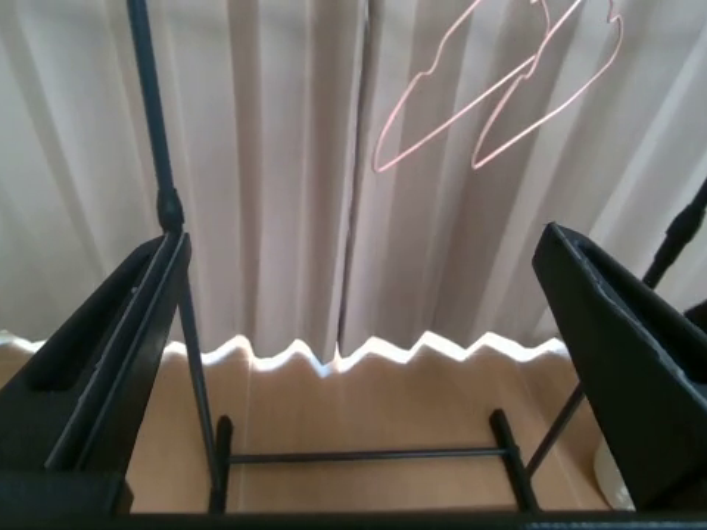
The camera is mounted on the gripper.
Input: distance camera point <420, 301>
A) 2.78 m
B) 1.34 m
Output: B
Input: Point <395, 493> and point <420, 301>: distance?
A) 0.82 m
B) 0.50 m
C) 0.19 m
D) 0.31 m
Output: B
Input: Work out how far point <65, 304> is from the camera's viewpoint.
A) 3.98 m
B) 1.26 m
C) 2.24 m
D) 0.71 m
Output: B
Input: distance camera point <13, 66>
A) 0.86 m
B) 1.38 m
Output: A
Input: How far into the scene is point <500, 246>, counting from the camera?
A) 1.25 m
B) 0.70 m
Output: A
